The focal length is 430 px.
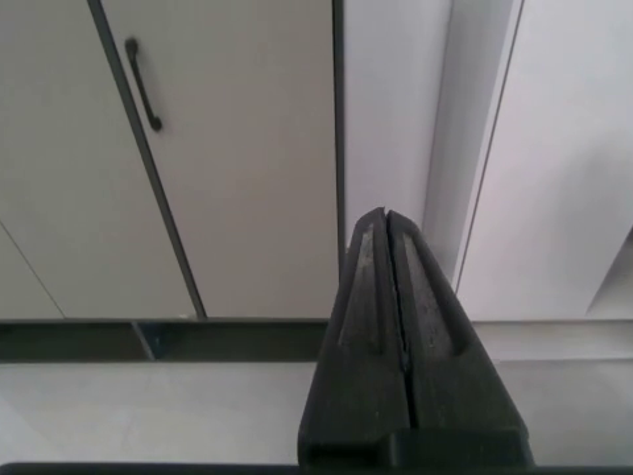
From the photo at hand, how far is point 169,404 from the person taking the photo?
0.796 meters

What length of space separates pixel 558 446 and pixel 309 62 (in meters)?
0.732

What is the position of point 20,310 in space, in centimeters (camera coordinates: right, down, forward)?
(-49.7, 12.4, 75.8)

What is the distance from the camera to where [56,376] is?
85.0cm

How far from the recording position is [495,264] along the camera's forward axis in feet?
2.177

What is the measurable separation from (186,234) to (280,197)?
0.155 m

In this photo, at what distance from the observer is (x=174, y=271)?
0.690 meters

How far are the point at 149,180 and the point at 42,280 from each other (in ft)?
0.932

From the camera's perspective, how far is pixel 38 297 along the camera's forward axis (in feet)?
2.411

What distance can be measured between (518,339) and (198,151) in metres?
0.699

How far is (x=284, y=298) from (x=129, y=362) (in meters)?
0.366

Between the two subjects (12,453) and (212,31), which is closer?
(212,31)

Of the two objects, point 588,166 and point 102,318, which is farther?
point 102,318

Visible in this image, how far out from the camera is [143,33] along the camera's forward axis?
1.555 feet

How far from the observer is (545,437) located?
71.1 cm

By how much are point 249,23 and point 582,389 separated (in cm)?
83.0

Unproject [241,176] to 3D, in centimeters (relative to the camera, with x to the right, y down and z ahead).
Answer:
(-9.7, -8.1, 57.8)

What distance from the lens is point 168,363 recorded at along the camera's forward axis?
2.810ft

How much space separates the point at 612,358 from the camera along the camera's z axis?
0.811 meters

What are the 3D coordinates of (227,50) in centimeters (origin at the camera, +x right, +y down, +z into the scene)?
(-9.6, -20.4, 48.1)

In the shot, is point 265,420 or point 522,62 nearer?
point 522,62
